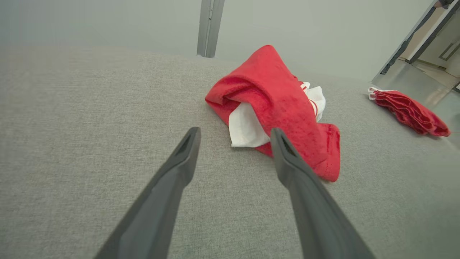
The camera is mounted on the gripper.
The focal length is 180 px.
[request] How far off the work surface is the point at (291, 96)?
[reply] 3.2 inches.
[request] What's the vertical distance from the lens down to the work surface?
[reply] 7.1 inches.
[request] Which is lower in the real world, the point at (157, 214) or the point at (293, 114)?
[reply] The point at (293, 114).
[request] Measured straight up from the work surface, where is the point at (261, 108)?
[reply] 2.7 inches.
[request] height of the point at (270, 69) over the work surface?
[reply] 3.5 inches.
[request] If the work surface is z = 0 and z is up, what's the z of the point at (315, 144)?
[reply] 2.0 inches.
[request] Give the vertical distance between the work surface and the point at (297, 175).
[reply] 4.8 inches.
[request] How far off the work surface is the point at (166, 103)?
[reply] 0.0 inches.
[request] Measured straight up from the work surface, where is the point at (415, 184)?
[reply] 0.0 inches.
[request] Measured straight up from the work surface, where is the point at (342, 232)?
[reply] 5.1 inches.
